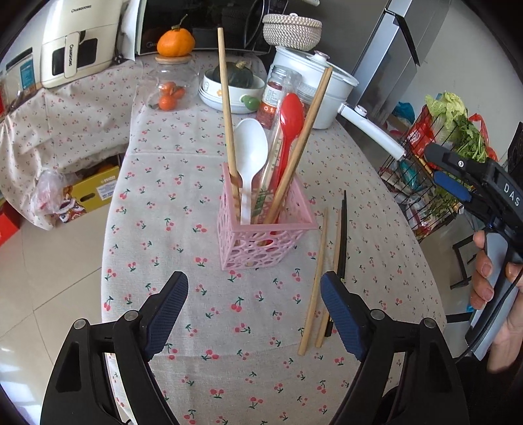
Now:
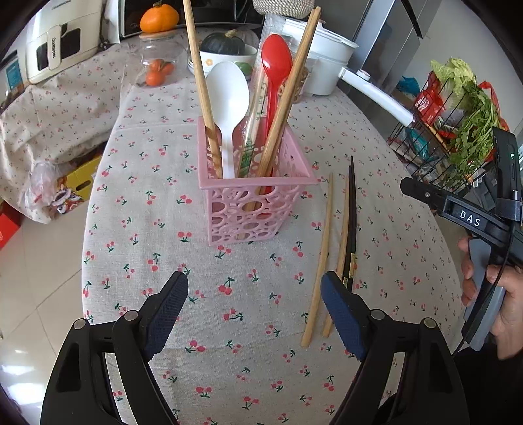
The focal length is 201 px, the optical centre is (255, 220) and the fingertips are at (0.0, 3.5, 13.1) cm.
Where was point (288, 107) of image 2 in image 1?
[298, 160]
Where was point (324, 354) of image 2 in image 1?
[317, 361]
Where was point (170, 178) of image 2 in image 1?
[186, 207]
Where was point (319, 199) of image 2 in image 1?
[315, 232]
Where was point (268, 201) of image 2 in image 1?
[277, 239]
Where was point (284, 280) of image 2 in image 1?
[284, 300]
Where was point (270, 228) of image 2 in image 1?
[275, 257]
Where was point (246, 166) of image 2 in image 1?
[259, 207]
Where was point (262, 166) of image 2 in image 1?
[273, 208]
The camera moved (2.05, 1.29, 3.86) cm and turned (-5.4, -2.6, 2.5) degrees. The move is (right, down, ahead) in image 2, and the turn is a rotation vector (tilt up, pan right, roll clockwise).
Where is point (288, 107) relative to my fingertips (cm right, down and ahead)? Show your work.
Match in image 1: (298, 160)
Lens distortion: too large to triangulate
Estimated depth: about 14.0 cm
Right of the camera: about 2.6 cm
Down from the camera: about -9.0 cm
Offset = (right, down, depth) - fingertips = (2.6, -9.0, 14.0) - (0.0, 3.5, 13.1) = (2.6, -12.5, 0.9) cm
Between the fingers? no
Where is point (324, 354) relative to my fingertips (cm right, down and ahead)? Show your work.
Match in image 1: (317, 361)
Lens distortion: too large to triangulate
Estimated depth: about 16.1 cm
Right of the camera: about 7.0 cm
Down from the camera: about 13.5 cm
Offset = (right, down, depth) - fingertips = (7.0, 13.5, 16.1) - (0.0, 3.5, 13.1) = (7.0, 10.0, 3.0) cm
Between the fingers? no
